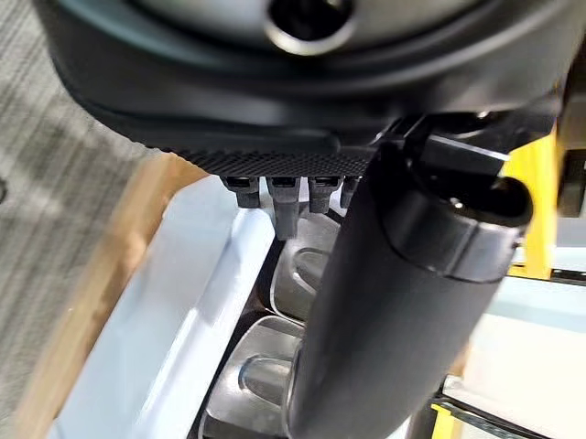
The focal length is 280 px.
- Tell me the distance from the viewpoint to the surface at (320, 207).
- Approx. 6.1 inches.
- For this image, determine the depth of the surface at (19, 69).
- Approx. 16.5 inches.
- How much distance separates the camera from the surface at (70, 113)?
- Approx. 18.5 inches.
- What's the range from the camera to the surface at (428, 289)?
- Approx. 2.4 inches.
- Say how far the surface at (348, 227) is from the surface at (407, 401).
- Approx. 2.1 inches.
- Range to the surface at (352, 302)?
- Approx. 2.9 inches.
